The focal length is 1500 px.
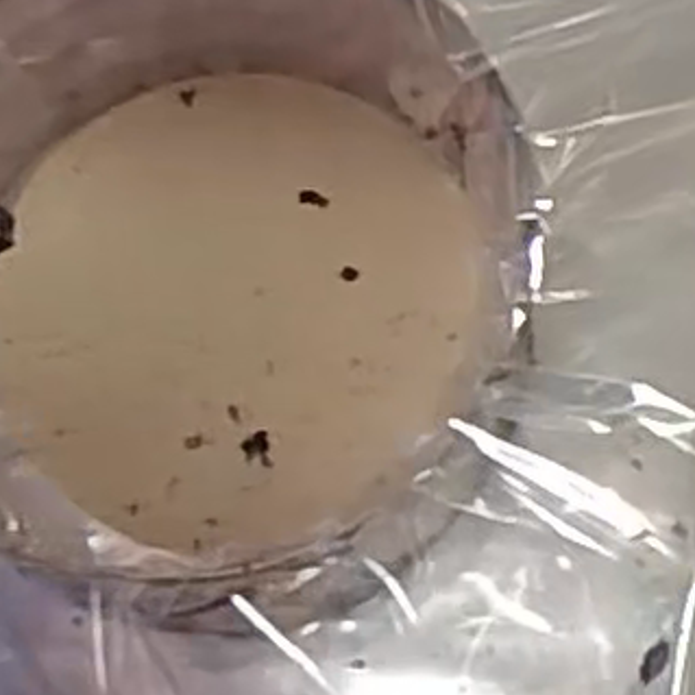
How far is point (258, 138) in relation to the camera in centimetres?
49.3

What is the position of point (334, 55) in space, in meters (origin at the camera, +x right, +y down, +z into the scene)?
(-0.004, -0.091, 0.473)

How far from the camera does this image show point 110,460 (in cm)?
46.6

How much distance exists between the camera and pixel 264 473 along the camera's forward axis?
462 millimetres

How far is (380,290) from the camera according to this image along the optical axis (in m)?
0.477

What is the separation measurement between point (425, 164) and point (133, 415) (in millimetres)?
122

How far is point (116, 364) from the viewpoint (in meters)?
0.477

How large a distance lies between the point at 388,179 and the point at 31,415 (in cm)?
13.4

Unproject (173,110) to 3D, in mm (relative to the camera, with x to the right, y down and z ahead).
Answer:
(-56, -77, 498)

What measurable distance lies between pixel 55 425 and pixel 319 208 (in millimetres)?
107

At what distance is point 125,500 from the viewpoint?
46.1 centimetres

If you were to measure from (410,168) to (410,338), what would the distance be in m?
0.057

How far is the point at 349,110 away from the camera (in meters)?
0.492

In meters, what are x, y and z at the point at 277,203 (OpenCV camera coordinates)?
(-0.022, -0.046, 0.488)

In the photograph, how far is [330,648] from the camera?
17.82 inches

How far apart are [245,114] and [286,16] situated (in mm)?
45

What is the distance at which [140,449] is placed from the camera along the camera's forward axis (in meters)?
0.466

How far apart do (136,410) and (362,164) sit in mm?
106
